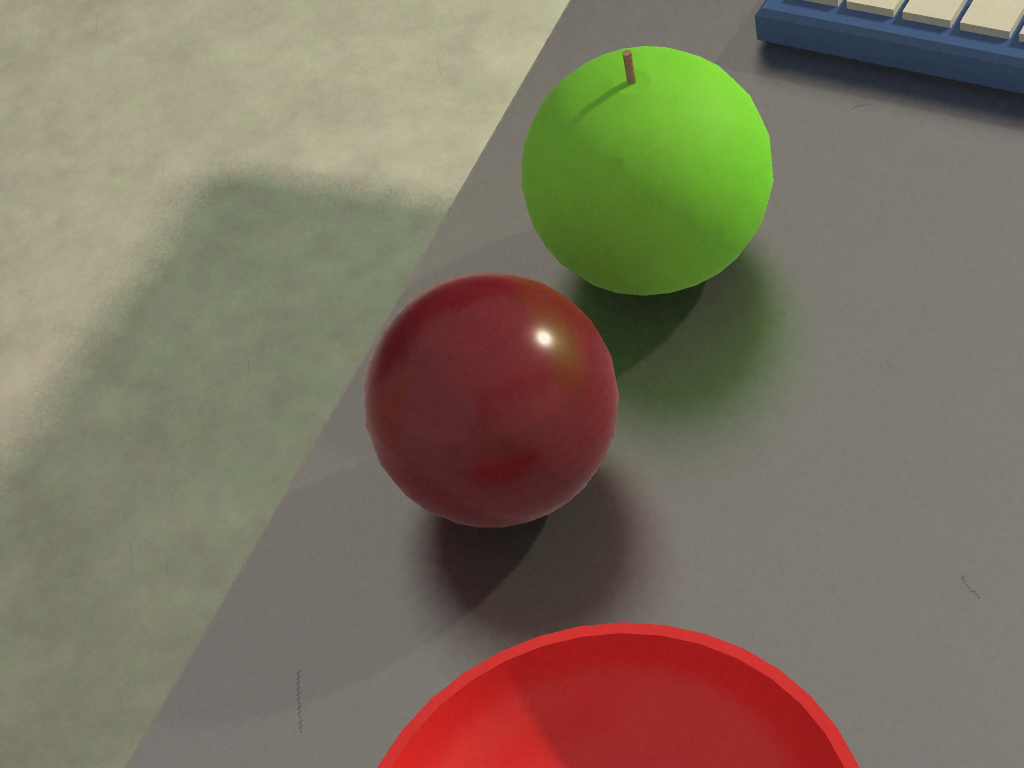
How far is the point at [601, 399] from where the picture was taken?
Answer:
45.8 cm or so.
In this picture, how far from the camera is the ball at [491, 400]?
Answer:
It's roughly 44.2 cm from the lens.
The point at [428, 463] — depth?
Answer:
Somewhere near 45.0 cm.
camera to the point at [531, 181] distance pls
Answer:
The point at [531, 181] sits about 51.0 cm away.
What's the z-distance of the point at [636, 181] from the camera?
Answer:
The point at [636, 181] sits about 48.9 cm away.
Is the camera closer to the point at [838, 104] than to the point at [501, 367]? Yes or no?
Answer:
No
